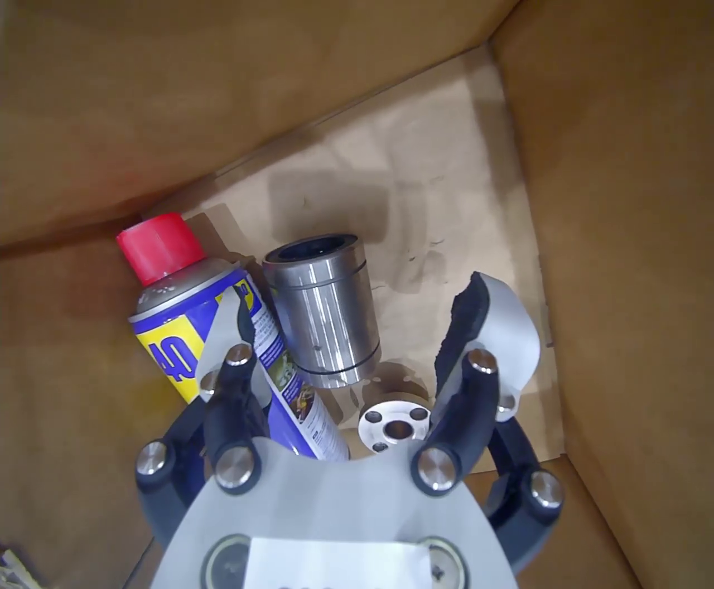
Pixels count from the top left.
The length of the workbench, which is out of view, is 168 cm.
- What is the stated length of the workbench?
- The stated length of the workbench is 168 cm.
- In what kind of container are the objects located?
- Inside a cardboard box
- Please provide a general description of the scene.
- A grey and black gripper reaches towards several objects lying close together. Among them are a blue and yellow spray can, a shiny hollow metal cylinder and a small round metal flange with holes in it.
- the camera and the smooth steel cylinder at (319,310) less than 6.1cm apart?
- no
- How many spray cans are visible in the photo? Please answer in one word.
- One
